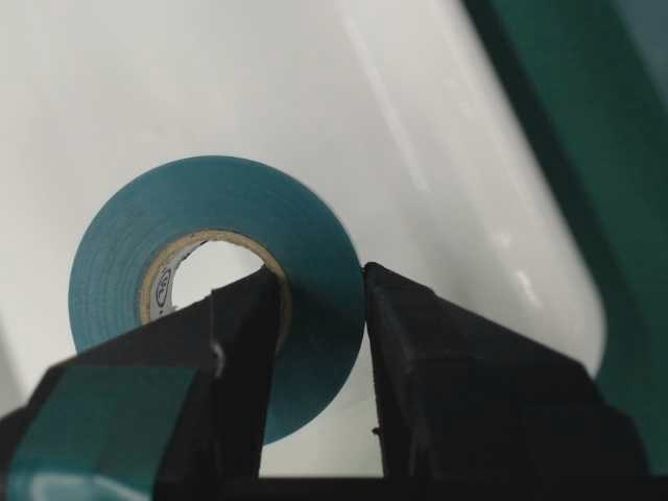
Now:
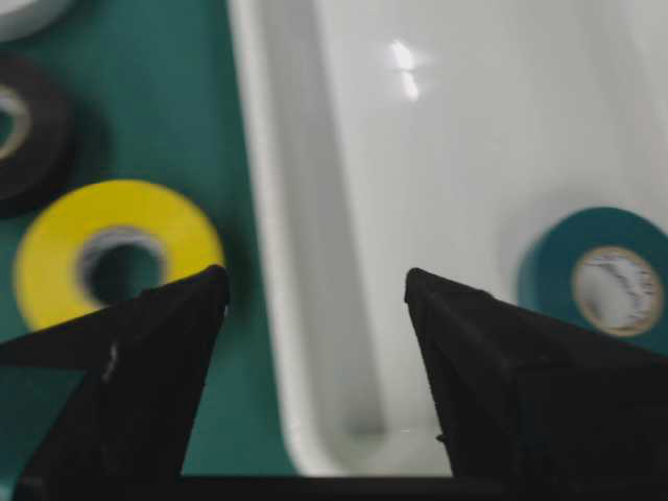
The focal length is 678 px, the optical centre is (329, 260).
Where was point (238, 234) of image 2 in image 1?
out of view
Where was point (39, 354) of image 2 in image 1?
on the gripper
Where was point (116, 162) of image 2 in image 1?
out of view
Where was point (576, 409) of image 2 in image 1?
on the gripper
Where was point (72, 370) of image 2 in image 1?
on the gripper
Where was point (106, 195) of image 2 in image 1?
out of view
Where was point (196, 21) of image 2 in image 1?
out of view
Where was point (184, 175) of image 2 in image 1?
out of view
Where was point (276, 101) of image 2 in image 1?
out of view
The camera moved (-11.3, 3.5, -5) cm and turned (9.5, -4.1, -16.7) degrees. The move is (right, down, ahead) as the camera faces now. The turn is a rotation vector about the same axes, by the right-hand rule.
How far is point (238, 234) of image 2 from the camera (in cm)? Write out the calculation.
Same point in image 1: out of view, so can't triangulate
Depth ~ 28.2 cm
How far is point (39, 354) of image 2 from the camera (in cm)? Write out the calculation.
Same point in image 1: it moves with the camera, so can't triangulate
Depth ~ 9.3 cm
